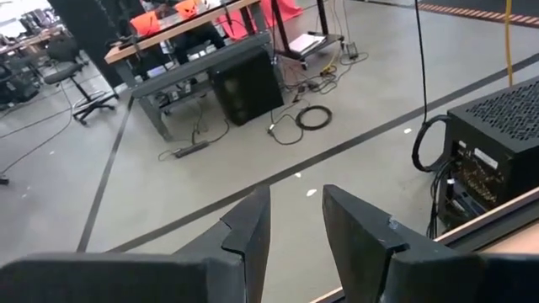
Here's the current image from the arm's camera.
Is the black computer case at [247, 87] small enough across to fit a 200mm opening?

No

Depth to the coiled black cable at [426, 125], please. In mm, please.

1128

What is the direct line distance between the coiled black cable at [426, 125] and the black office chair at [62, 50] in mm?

4187

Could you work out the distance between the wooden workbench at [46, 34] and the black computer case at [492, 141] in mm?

5043

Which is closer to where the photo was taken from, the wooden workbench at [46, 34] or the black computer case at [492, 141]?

black computer case

